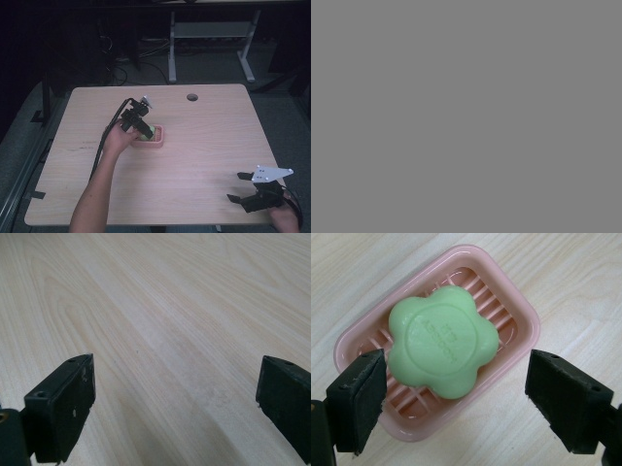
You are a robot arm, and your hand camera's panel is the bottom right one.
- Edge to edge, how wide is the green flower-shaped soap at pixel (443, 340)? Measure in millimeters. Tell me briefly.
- 62 millimeters wide.
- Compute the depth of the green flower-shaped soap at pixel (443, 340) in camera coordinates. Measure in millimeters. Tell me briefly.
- About 113 millimeters from the camera.
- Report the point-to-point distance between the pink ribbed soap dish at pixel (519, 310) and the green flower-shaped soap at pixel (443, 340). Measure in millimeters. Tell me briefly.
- It comes to 60 millimeters.
